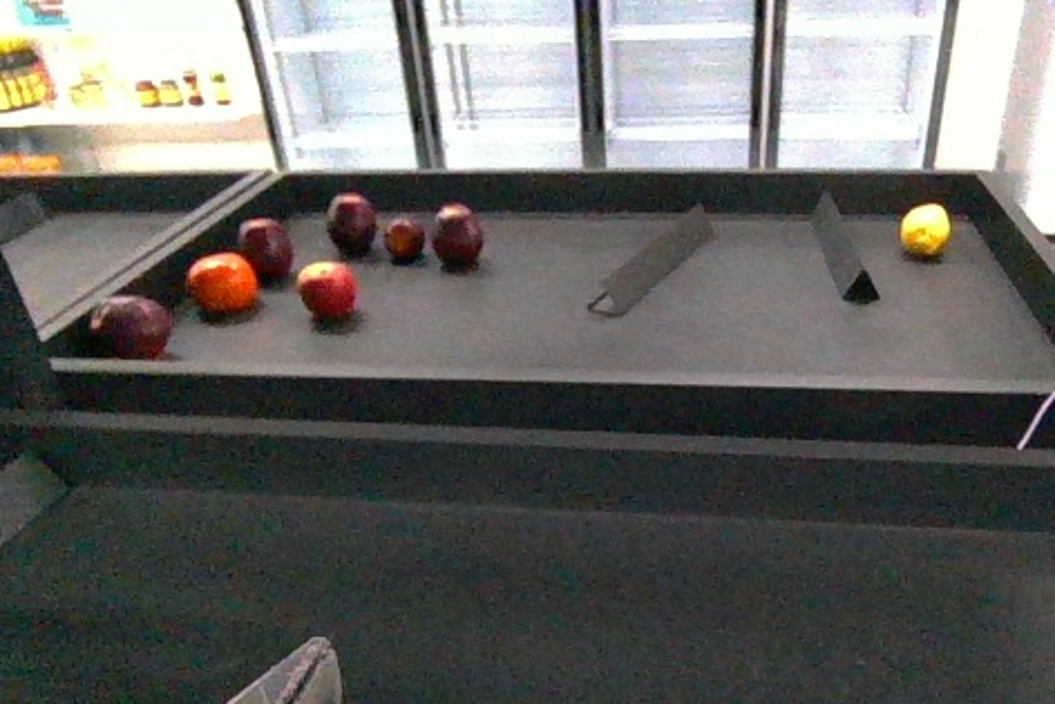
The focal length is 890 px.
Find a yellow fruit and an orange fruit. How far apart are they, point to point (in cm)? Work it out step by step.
Yellow fruit: at (926, 229), depth ≈ 127.7 cm
Orange fruit: at (222, 282), depth ≈ 114.4 cm
Difference in the image plane ≈ 95.9 cm
Depth difference = 127.7 − 114.4 = 13.3 cm
Straight-line distance = √(difference in the image plane² + depth difference²) = √(95.9² + 13.3²) = 96.8 cm
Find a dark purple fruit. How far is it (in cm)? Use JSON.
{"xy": [132, 327], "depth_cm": 102.0}
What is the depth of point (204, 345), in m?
1.091
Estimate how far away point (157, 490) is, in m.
0.850
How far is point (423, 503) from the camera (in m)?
0.812
